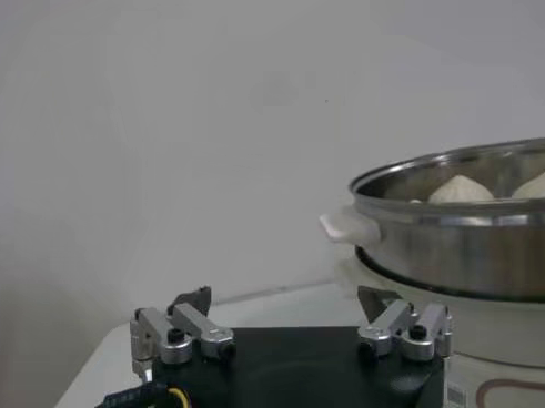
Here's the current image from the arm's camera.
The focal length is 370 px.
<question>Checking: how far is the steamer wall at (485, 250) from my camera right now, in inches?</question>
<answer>Close to 9.8 in.</answer>
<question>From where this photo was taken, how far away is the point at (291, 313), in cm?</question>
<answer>About 59.2 cm.</answer>
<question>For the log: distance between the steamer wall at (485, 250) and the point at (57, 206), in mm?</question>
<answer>Roughly 644 mm.</answer>
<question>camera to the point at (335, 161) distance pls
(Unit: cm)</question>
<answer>It's roughly 64.0 cm from the lens.</answer>
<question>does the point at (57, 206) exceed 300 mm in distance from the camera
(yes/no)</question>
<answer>Yes.</answer>
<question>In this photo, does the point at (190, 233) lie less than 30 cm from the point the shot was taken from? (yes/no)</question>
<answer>No.</answer>
